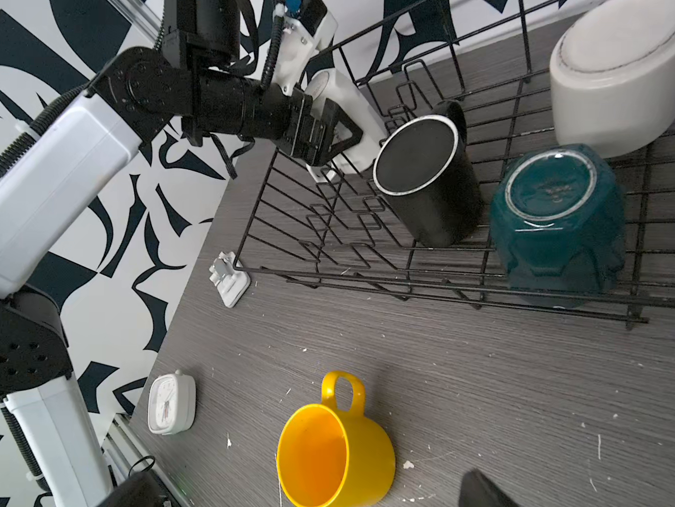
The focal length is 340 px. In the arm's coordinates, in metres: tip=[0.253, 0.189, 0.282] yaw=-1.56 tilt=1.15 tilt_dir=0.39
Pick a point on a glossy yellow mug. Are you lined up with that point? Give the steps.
Glossy yellow mug: at (334, 453)
Going straight down, the gripper lands at: (515, 502)
Error right in the picture ≈ -0.158 m
Error up in the picture ≈ 0.046 m
Picture right, in the arm's axes = (cos(yaw), sin(yaw)) = (cos(-1.56), sin(-1.56)) = (0.011, -1.000)
Picture up, in the arm's axes = (-sin(yaw), cos(yaw)) = (1.000, 0.011)
Move = error right × picture right + error up × picture up = -0.158 × (0.011, -1.000) + 0.046 × (1.000, 0.011) = (0.044, 0.159) m
Target = tip + move = (0.253, 0.189) + (0.044, 0.159) = (0.297, 0.348) m
Length of the move = √(0.044² + 0.159²) = 0.165 m
Lined up (within 0.02 m)? 0.165 ≥ 0.02, so no
